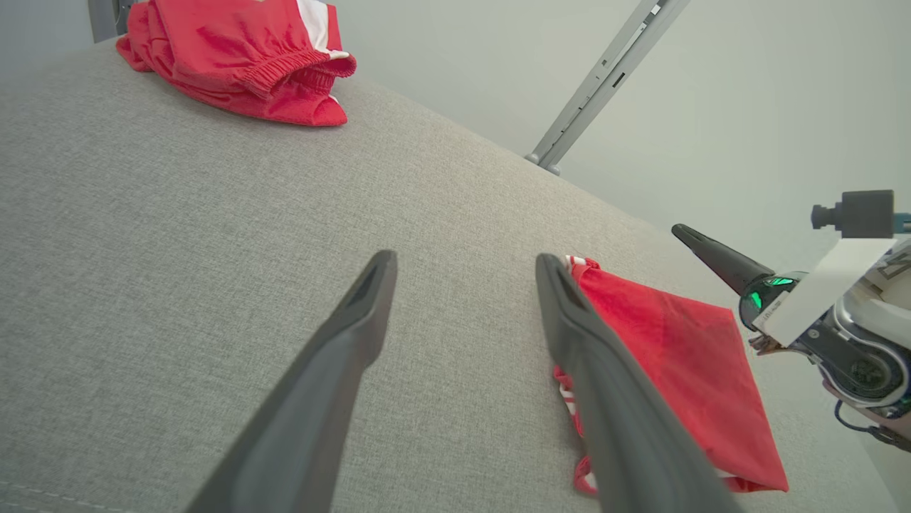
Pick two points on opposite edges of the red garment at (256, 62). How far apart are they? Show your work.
Real size ~ 19.1 cm
Endpoints: (129, 62), (355, 62)
Size in the image = 355 - 129 = 226 px
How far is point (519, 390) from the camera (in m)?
0.251
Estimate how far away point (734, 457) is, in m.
0.274
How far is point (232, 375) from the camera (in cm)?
18.2
